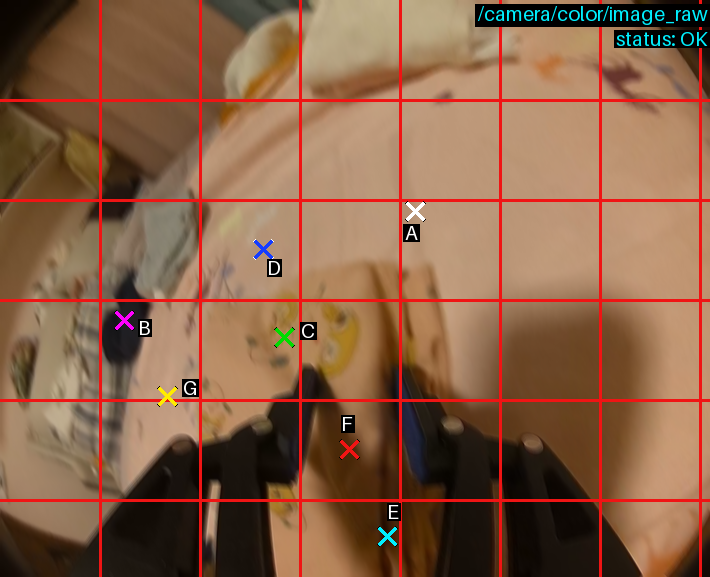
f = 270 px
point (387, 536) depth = 3 inches
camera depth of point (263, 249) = 10 inches
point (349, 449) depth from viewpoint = 4 inches
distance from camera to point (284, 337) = 6 inches
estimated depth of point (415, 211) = 6 inches
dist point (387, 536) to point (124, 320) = 33 inches
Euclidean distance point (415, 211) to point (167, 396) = 15 inches
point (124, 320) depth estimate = 23 inches
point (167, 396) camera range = 12 inches
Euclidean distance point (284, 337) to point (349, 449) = 3 inches
